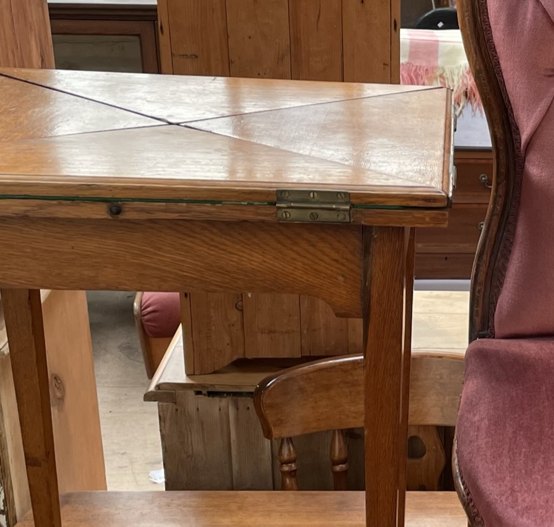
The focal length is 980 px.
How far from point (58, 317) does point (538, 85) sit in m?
0.88

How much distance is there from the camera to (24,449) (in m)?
1.32

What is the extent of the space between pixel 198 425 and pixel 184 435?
38mm

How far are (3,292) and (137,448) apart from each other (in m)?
1.65

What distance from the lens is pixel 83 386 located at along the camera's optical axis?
70.0 inches

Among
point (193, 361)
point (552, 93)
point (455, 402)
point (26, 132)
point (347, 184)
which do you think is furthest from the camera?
point (193, 361)

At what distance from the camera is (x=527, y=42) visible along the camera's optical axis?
1.14 m

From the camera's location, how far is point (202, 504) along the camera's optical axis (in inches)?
59.0

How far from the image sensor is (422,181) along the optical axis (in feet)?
2.70

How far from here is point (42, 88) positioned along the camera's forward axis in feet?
3.76

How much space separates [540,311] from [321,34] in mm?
589

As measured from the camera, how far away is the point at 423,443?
1.78 m

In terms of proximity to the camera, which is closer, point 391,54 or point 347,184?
point 347,184

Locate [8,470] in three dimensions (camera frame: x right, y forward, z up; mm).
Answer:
(-406, 1515, -316)

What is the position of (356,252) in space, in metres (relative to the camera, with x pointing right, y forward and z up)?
(0.07, 0.86, 0.01)

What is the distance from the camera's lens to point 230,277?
0.88m

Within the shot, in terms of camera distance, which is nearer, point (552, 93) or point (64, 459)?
point (552, 93)

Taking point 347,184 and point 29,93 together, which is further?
point 29,93

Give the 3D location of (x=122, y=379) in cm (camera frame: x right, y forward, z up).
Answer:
(-50, 321, -38)

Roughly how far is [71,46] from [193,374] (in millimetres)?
1983

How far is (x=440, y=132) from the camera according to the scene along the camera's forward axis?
3.17ft

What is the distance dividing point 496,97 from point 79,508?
87cm

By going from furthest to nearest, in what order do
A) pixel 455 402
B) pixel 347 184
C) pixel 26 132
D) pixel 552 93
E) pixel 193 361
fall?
pixel 193 361 → pixel 455 402 → pixel 552 93 → pixel 26 132 → pixel 347 184
